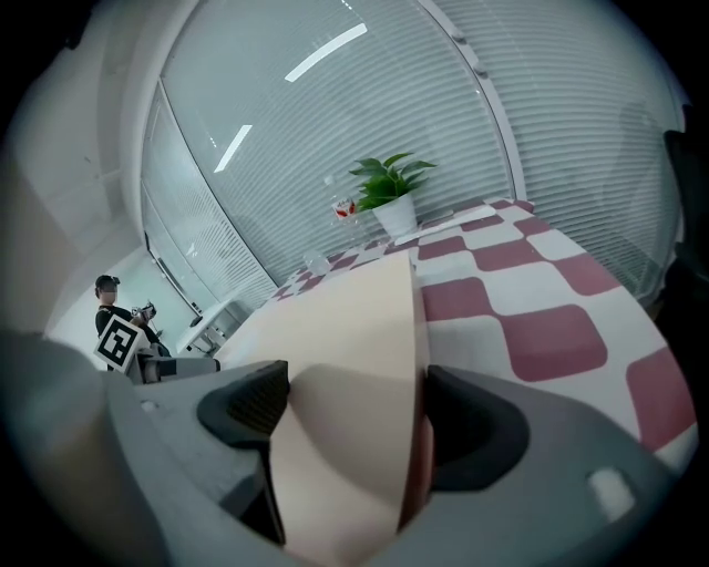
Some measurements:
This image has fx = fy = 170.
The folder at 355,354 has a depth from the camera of 3.5 inches.
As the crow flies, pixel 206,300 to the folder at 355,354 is 93.1 inches.
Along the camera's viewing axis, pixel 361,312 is 4.4 inches out.
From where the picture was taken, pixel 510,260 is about 6.7 inches away.
